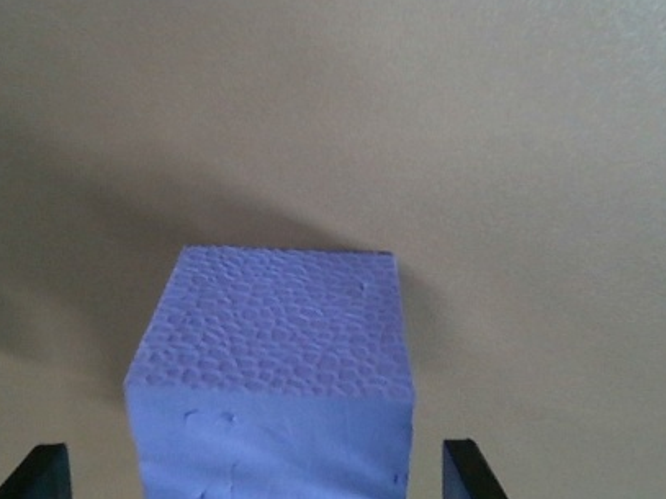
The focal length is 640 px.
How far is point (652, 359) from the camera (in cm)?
18.4
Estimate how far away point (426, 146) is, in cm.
15.9
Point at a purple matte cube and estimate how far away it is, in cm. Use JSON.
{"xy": [269, 382], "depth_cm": 12.5}
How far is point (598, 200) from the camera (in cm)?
16.3
